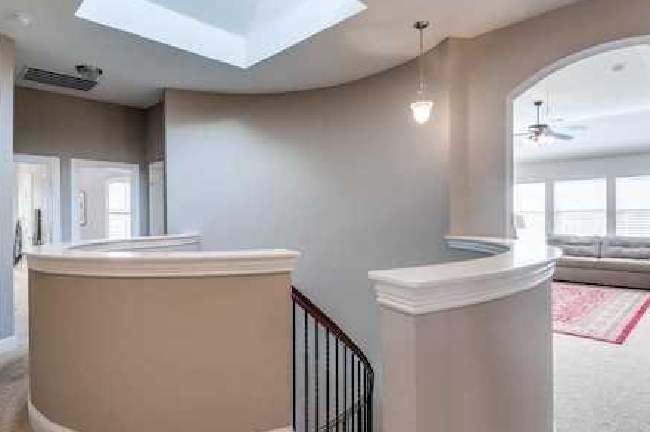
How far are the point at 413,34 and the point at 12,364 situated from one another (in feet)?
14.4

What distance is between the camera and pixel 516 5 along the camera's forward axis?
10.8ft

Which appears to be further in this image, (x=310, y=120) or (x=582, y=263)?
(x=582, y=263)

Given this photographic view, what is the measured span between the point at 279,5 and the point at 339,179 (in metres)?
1.95

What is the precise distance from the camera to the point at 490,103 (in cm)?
373

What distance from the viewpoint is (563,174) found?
979 centimetres

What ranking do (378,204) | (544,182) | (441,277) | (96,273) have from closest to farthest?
(441,277), (96,273), (378,204), (544,182)

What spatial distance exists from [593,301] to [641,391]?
3.77m

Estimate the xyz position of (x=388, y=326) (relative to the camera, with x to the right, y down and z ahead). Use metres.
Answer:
(0.18, 0.32, 1.19)

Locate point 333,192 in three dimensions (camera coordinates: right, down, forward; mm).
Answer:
(91, -282, 4940)

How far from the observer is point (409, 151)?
14.0 feet

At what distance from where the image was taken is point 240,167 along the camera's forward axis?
528 cm

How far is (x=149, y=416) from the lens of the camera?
1874 millimetres

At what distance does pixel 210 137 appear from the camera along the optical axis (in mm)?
5246

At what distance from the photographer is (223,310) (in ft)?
6.28

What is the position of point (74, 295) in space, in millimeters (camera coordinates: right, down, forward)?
(-1279, 405, 1963)

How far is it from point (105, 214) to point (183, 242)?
5.02 meters

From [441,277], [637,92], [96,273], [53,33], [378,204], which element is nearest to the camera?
[441,277]

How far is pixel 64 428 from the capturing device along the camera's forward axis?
1.98 m

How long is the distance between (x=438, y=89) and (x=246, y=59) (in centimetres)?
201

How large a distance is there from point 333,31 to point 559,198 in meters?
8.34

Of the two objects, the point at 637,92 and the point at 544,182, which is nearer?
the point at 637,92

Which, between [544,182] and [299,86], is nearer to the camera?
[299,86]
